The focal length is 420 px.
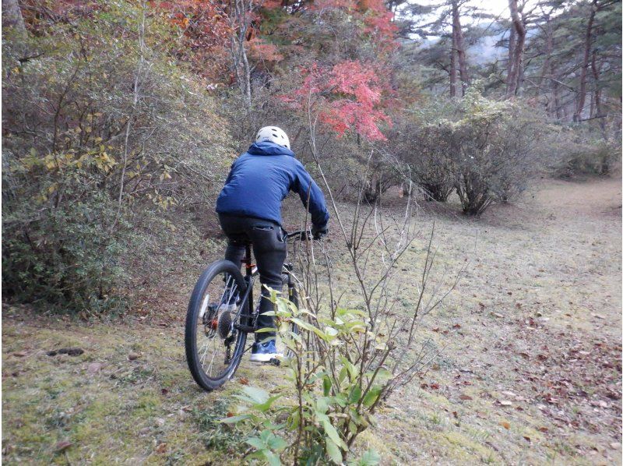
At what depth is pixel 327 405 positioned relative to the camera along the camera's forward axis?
156cm

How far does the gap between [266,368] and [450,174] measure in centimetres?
1001

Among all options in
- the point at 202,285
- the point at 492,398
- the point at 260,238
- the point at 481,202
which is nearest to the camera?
the point at 202,285

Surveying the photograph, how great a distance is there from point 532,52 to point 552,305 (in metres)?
27.9

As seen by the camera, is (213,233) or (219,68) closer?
(213,233)

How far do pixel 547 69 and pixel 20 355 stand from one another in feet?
100

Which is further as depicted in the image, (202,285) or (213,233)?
(213,233)

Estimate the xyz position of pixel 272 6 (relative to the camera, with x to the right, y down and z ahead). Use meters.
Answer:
(-1.03, -6.04, 11.17)

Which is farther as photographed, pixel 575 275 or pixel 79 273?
pixel 575 275

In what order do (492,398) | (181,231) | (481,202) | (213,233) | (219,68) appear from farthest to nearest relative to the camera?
1. (481,202)
2. (219,68)
3. (213,233)
4. (181,231)
5. (492,398)

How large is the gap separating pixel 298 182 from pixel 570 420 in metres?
2.94

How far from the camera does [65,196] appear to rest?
335 centimetres

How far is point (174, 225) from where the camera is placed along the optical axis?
4145 mm

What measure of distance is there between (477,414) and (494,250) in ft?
20.7

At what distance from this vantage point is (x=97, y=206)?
3379mm

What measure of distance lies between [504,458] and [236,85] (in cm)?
776

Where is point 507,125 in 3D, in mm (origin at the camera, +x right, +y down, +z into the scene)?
(5192, -2839, 11102)

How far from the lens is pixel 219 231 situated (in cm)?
686

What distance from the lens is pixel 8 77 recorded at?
3.16m

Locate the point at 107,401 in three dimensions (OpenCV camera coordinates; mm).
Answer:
(-1120, 924, 2295)

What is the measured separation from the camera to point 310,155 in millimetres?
7977

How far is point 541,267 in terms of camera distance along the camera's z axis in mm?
7723

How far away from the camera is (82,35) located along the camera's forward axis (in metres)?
3.65
